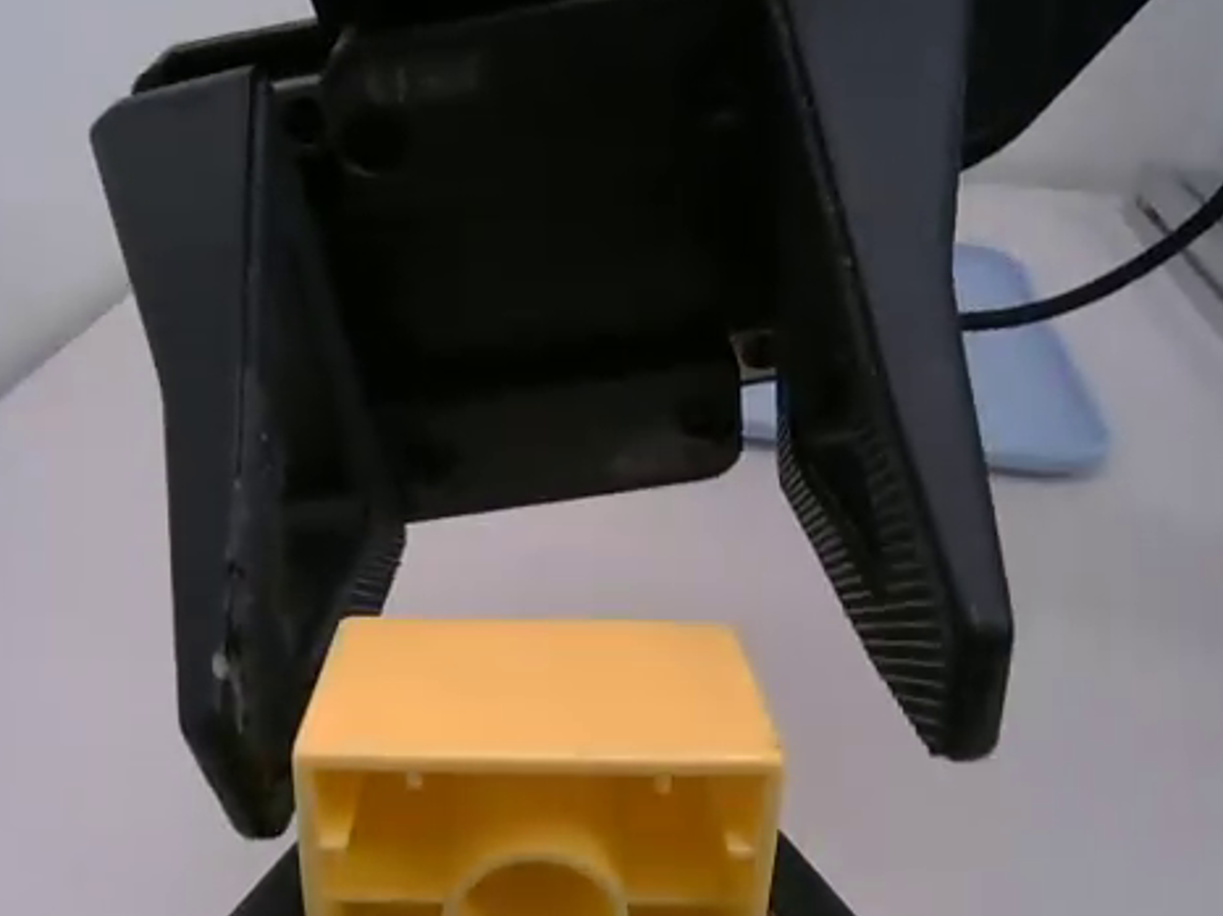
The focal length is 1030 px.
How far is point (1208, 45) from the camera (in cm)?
72.9
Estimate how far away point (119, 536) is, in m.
0.44
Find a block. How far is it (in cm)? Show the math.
Pixel: (541, 772)
Opposite edges: (300, 871), (770, 871)
Apparent span = 770 - 300 = 470 px
Real span ≈ 3.2 cm
Distance from the camera = focal length · real span / apparent span = 1030 · 3.2 / 470 = 7.0 cm
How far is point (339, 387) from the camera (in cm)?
13.0
